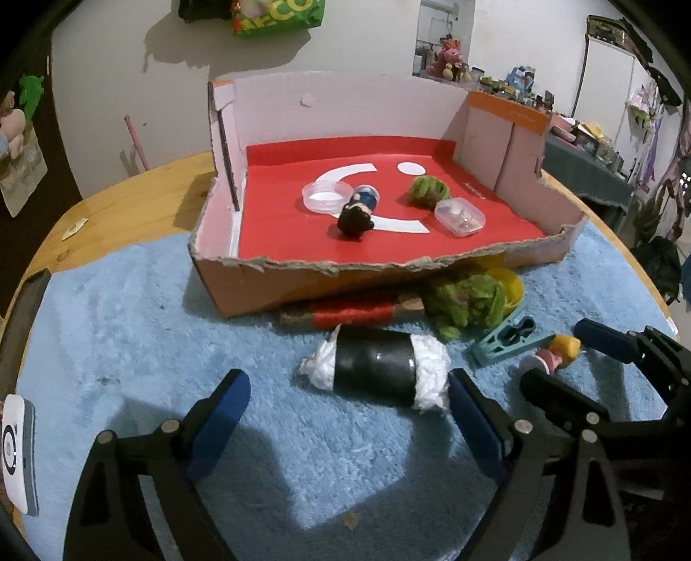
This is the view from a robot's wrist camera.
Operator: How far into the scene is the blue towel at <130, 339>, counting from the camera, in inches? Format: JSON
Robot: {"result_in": 4.7}
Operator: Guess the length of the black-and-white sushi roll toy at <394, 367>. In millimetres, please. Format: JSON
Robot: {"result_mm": 61}
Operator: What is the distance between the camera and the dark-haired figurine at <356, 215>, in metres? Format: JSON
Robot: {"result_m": 0.160}
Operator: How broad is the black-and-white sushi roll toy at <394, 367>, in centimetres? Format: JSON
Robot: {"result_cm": 3.0}
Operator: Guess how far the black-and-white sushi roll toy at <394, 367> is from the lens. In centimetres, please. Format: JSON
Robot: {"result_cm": 10.6}
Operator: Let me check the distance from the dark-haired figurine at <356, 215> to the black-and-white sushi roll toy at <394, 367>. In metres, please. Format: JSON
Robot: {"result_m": 0.099}
